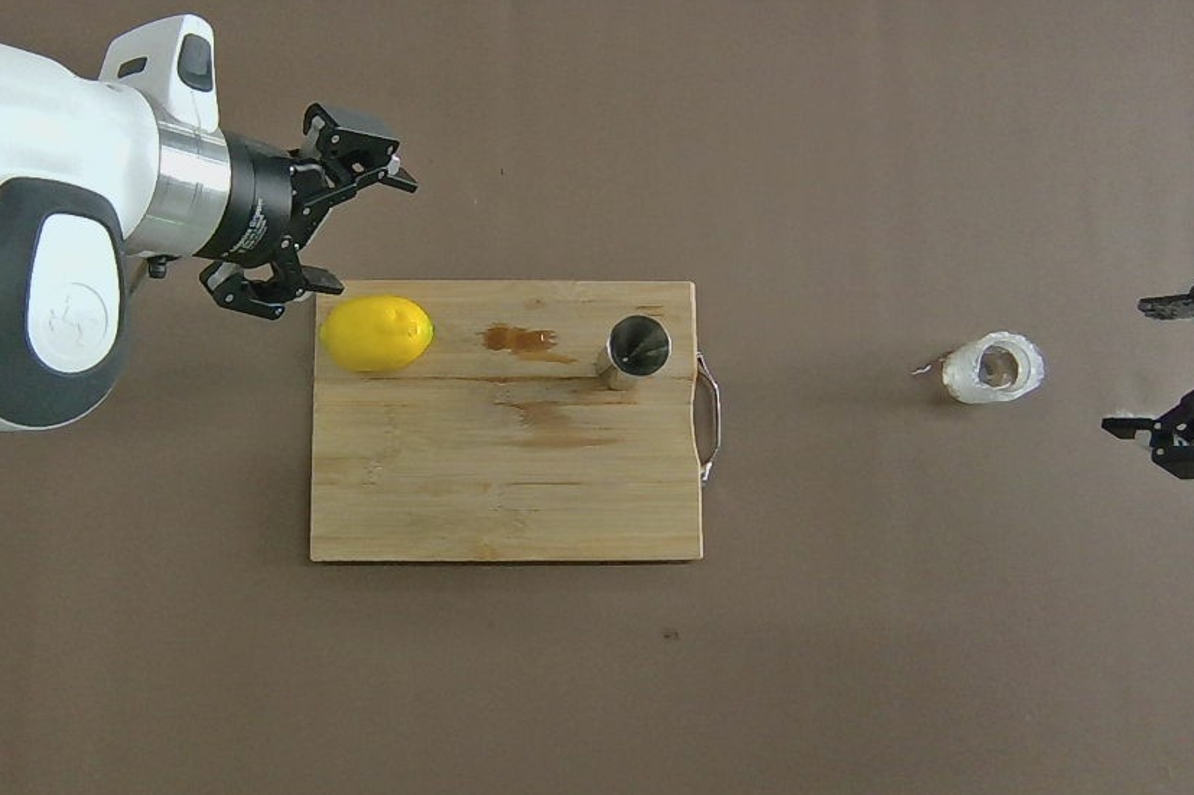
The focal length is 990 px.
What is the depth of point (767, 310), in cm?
89.1
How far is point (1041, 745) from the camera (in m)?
0.844
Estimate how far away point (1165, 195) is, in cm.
89.7
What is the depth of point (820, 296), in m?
0.894
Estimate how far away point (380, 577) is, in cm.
85.2
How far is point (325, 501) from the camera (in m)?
0.845
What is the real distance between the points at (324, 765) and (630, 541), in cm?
31.7
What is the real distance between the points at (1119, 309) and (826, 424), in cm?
28.6
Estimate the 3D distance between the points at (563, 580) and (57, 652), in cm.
43.2
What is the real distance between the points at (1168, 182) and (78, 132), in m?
0.919
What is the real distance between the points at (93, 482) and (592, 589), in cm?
44.3
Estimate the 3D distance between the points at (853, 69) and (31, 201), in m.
0.755
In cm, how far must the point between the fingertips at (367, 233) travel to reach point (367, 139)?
10.0
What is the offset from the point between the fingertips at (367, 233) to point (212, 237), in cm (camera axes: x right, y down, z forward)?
-6.8, 2.0, -14.5
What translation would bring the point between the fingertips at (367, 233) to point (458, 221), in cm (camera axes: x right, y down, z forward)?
5.7, -3.3, 18.7
